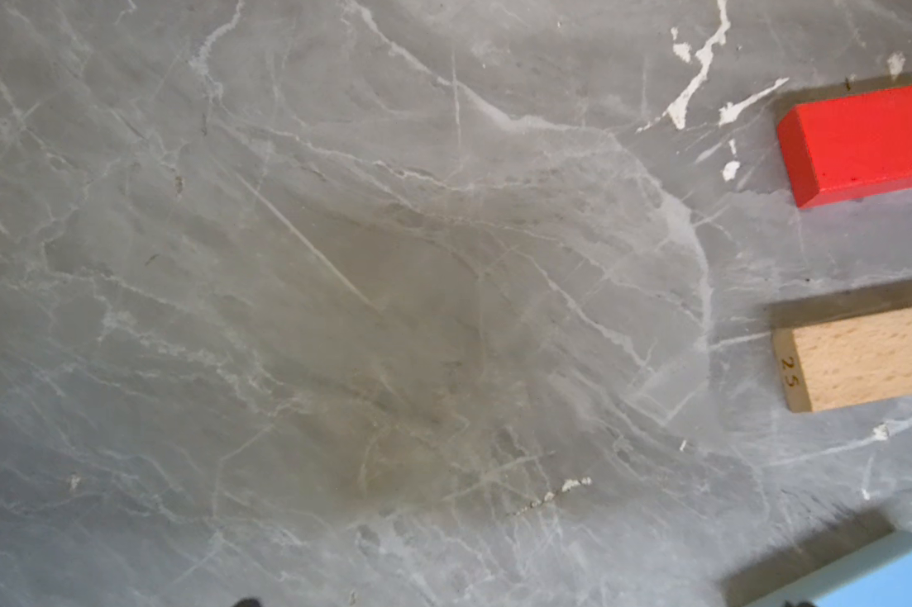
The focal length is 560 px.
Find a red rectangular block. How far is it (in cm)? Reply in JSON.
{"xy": [900, 137], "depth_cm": 18.0}
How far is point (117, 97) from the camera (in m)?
0.19
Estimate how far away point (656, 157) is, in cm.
19.2
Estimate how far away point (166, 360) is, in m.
0.18
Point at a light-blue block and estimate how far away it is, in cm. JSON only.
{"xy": [888, 591], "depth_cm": 15.5}
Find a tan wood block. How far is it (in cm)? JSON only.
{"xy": [910, 350], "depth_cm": 16.8}
